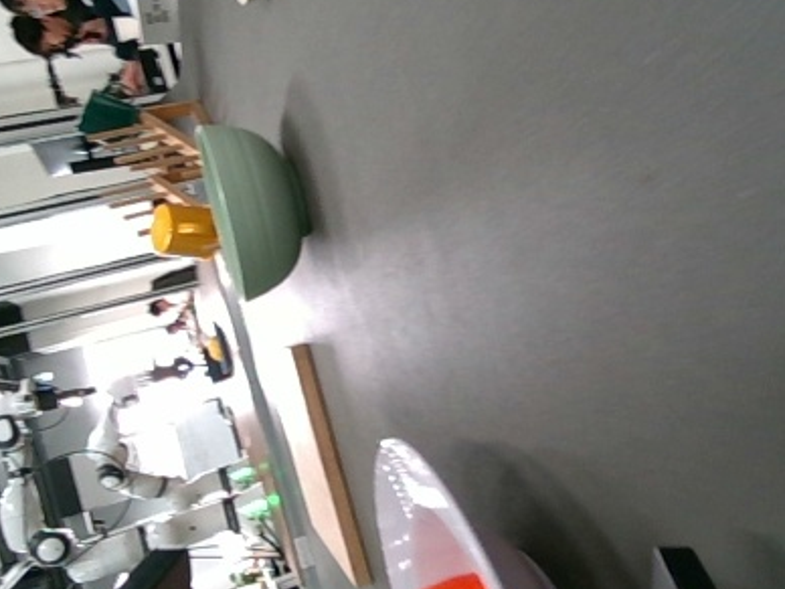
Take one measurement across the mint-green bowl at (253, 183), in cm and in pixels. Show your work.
Actual size ≈ 11.2 cm
Edge pixels: (236, 129), (280, 282)
Size in the image = sqrt((280 - 236)^2 + (282 - 129)^2) = 159 px
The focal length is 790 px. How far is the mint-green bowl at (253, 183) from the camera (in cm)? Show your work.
Distance from the camera = focal length * actual size / size in the image = 790 * 11.2 / 159 = 55.6 cm
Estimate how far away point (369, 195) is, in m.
0.389
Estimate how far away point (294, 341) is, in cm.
80.3
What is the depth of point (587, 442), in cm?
23.1
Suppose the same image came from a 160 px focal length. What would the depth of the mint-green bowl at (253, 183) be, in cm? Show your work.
Distance from the camera = focal length * actual size / size in the image = 160 * 11.2 / 159 = 11.3 cm
